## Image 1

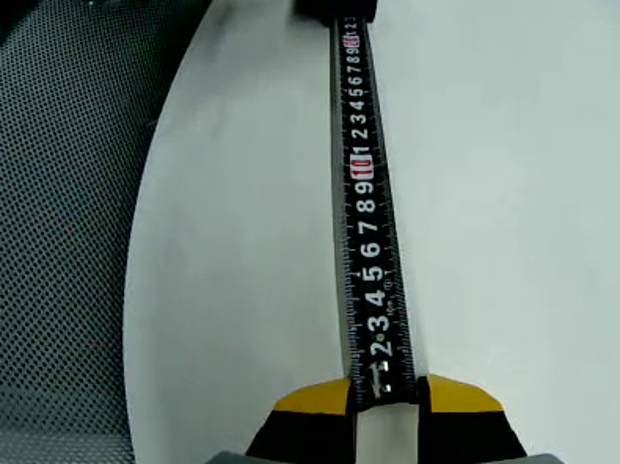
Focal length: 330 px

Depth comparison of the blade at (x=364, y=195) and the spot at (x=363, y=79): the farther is the spot at (x=363, y=79).
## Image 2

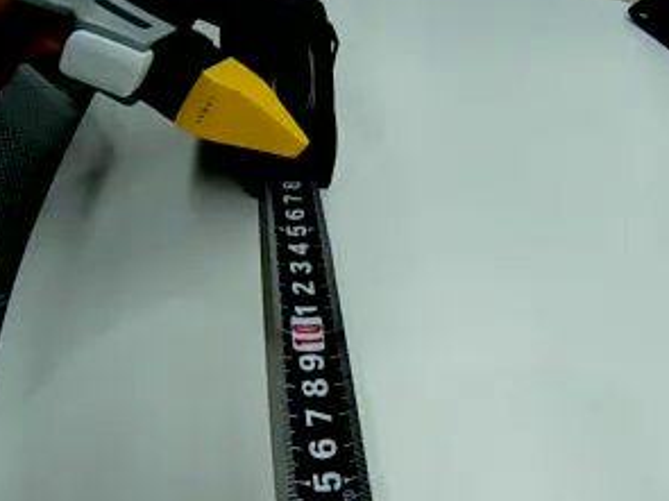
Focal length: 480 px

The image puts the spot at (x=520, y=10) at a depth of 38.1 cm.
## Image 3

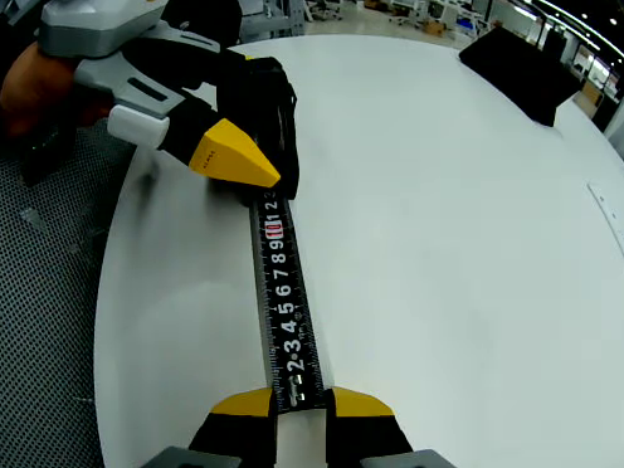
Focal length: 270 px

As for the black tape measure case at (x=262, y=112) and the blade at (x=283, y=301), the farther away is the black tape measure case.
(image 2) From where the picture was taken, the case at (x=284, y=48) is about 20.0 cm away.
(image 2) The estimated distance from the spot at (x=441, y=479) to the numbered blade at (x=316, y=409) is 4.3 cm.
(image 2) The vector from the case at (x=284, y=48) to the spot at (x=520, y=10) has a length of 29.3 cm.
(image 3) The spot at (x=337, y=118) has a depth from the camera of 22.5 cm.
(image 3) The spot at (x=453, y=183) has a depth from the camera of 18.9 cm.
